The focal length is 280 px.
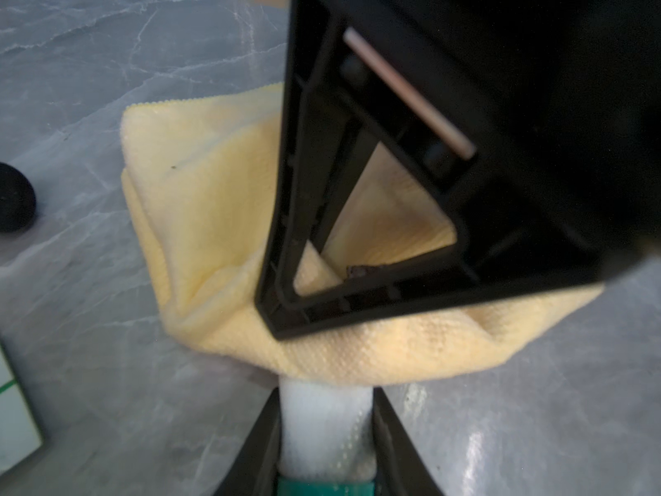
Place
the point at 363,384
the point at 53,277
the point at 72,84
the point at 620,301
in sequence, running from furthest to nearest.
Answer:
1. the point at 72,84
2. the point at 620,301
3. the point at 53,277
4. the point at 363,384

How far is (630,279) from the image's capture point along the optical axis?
0.470 ft

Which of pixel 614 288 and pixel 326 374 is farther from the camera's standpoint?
pixel 614 288

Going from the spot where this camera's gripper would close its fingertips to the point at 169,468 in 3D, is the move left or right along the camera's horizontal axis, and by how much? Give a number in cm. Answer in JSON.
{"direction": "left", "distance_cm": 5.2}

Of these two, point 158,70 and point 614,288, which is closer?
point 614,288

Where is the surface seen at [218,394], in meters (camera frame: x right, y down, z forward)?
(-0.041, 0.050, 0.102)

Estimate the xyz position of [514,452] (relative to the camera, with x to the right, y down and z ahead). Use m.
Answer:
(0.068, 0.070, 0.103)

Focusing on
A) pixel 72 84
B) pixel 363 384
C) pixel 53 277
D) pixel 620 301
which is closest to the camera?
pixel 363 384

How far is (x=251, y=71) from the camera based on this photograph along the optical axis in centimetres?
18.8

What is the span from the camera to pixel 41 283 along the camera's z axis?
112 mm

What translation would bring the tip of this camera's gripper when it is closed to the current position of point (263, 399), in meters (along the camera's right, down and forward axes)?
(-0.024, 0.003, 0.007)

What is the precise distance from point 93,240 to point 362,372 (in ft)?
0.419

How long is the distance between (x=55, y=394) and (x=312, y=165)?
11.6 cm

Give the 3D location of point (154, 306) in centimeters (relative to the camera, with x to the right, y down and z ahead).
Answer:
(-7.2, 2.2, 11.3)

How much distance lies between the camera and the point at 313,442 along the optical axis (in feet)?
0.268

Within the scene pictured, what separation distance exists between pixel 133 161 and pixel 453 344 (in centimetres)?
13.2

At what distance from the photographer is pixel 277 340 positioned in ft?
0.285

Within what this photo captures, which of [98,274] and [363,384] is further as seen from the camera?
[98,274]

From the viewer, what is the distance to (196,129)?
119mm

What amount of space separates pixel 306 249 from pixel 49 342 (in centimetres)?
10.5

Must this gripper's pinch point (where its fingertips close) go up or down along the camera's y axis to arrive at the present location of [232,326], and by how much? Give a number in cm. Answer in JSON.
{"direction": "up", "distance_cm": 2.6}

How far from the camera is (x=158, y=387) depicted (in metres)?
0.101

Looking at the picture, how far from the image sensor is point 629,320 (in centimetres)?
13.3

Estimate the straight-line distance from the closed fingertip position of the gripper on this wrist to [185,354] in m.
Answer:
0.057

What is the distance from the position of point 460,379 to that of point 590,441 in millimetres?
52

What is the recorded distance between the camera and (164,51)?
189 millimetres

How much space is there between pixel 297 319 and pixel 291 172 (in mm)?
39
